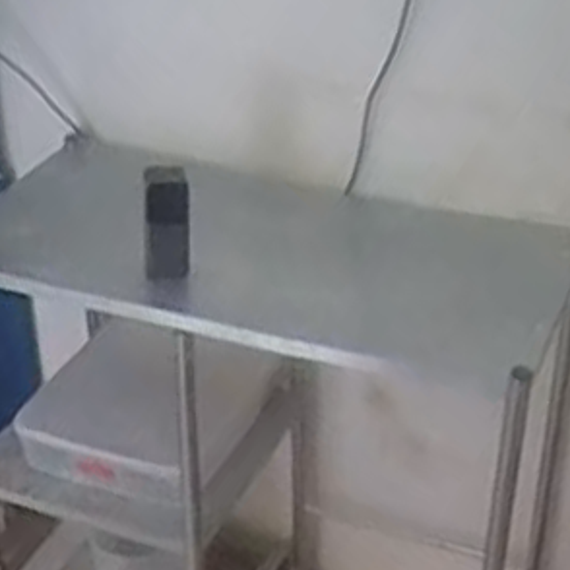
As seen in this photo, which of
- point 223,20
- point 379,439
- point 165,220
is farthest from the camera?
point 379,439

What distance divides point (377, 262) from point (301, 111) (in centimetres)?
22.3

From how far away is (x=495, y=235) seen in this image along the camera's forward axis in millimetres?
1580

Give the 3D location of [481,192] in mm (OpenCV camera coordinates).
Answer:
(253, -118, 1590)

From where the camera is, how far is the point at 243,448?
6.227 feet

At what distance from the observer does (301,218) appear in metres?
1.674

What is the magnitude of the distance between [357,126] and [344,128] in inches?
0.84

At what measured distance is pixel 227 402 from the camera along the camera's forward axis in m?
1.846

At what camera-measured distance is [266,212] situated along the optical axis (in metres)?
1.686

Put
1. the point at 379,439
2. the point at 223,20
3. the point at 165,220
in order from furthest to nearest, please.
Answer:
the point at 379,439 → the point at 223,20 → the point at 165,220

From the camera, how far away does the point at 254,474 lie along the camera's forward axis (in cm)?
192.8

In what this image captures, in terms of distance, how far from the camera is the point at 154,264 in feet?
4.841

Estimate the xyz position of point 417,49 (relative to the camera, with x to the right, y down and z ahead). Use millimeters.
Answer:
(161, -285, 1503)

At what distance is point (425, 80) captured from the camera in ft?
4.979

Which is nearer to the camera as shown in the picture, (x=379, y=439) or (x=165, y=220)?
(x=165, y=220)

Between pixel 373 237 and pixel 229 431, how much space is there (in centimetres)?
42.4

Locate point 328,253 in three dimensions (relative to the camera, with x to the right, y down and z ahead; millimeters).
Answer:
(59, -43, 1654)

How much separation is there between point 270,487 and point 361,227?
508 mm

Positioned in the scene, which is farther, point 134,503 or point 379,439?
point 379,439

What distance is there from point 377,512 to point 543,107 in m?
0.751

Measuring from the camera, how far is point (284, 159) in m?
1.684

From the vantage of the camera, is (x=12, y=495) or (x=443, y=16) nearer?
(x=443, y=16)

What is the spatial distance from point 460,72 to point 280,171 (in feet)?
1.053
